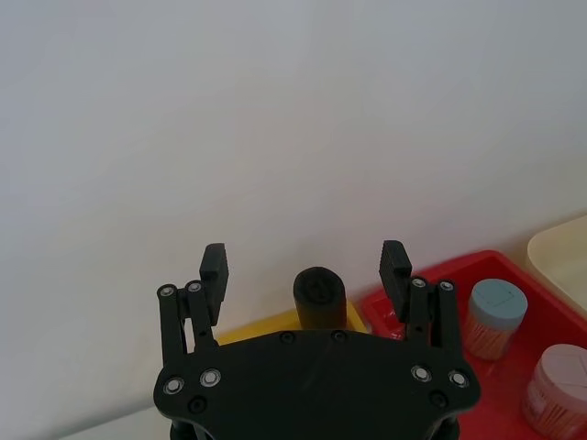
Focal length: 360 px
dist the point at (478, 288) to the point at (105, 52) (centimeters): 38.6
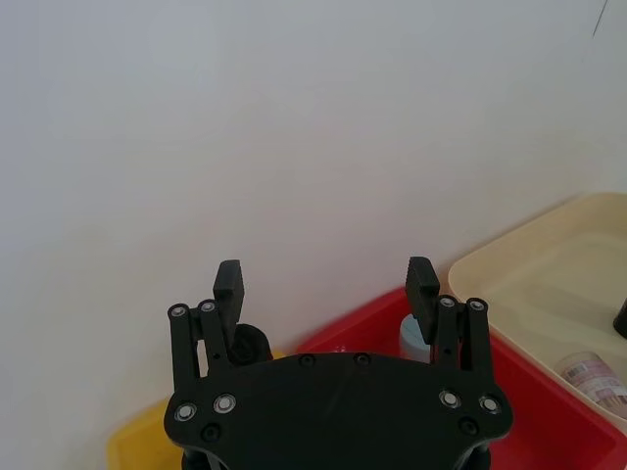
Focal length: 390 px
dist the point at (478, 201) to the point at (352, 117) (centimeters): 24.3
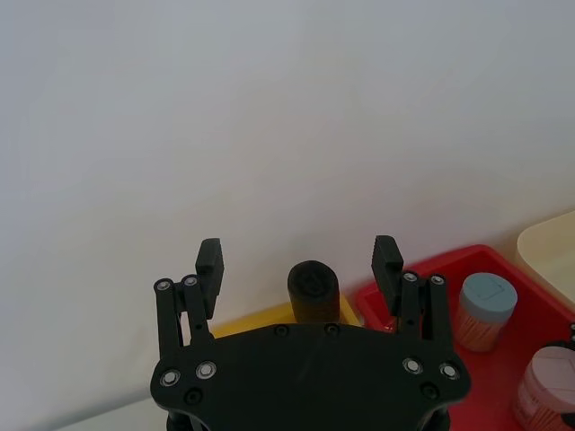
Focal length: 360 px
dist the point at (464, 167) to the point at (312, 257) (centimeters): 18.1
